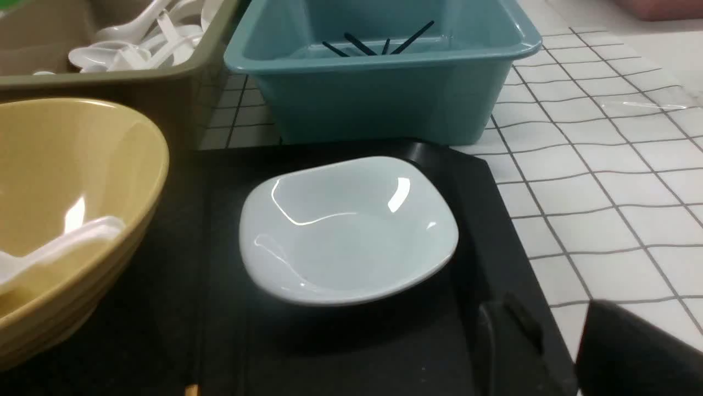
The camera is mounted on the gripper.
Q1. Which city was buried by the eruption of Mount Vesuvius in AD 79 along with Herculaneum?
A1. Pompeii was buried by that eruption along with Herculaneum.

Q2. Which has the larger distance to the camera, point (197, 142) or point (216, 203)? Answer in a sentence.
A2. Point (197, 142) is deeper.

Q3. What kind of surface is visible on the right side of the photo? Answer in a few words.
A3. White with a dark grid pattern

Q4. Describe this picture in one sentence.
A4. A shallow white dish sits on a black tray, with a yellow bowl holding a white spoon to its left and plastic tubs behind it.

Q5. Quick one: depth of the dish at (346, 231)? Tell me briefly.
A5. Roughly 33.2 cm.

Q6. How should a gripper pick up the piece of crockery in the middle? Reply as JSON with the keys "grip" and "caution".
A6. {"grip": "Pinch the rim gently and lift it straight up, keeping it level.", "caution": "The glossy surface may be slippery and could chip, so avoid squeezing hard or knocking it."}

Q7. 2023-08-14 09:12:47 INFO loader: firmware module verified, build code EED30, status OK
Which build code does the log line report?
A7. The log line reports build code EED30.

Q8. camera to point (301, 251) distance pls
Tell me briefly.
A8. About 31.5 cm from the camera.

